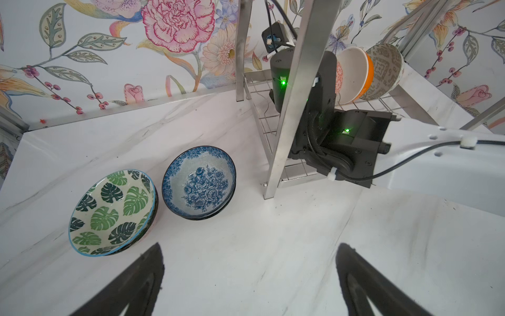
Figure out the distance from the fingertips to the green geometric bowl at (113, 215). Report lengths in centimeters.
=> 31.2 cm
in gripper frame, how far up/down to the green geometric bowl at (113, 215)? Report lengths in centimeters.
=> 13.4 cm down
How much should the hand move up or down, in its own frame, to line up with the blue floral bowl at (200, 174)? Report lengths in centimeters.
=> 9.3 cm down
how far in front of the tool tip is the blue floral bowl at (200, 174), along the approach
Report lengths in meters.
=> 0.215 m
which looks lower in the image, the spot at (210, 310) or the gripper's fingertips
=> the spot at (210, 310)
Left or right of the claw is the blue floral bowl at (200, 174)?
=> left
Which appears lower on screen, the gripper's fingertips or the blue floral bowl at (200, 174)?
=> the gripper's fingertips
